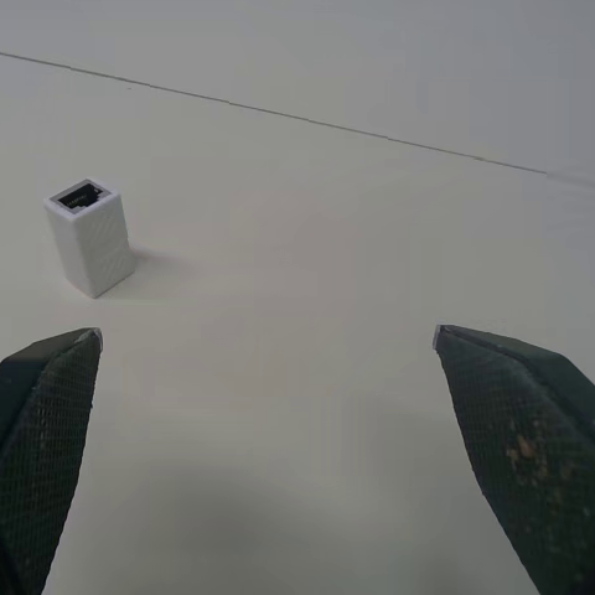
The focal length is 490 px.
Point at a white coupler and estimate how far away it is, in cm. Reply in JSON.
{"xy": [89, 236], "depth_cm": 17.2}
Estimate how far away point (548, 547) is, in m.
0.066
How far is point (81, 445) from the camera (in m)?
0.089
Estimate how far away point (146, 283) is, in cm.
19.6
